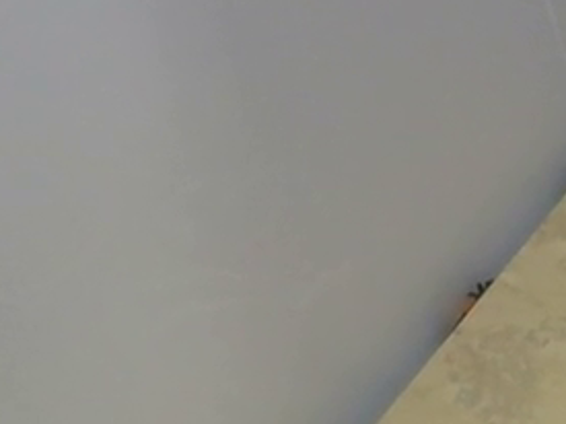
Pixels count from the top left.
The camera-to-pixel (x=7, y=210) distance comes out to 0.587 m.
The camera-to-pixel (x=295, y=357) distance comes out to 0.742 m.
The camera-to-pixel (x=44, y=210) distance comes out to 0.600 m.
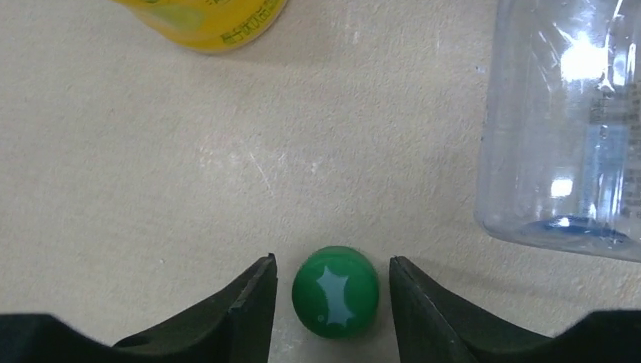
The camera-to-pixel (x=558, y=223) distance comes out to 0.111 m.
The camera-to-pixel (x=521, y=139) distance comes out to 0.127 m.
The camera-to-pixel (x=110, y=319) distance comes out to 0.185 m.
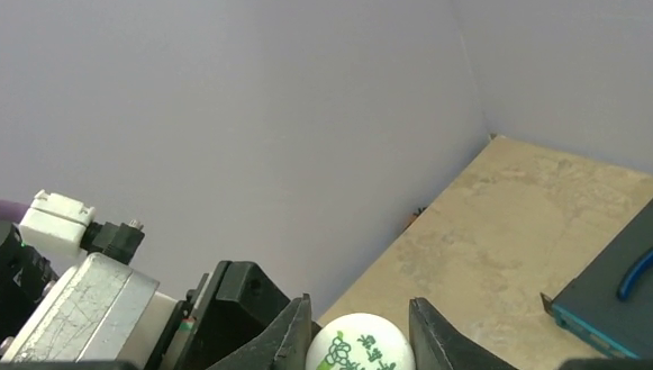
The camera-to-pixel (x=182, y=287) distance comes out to 0.653 m.
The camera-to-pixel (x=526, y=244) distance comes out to 0.675 m.
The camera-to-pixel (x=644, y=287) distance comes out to 0.508 m.
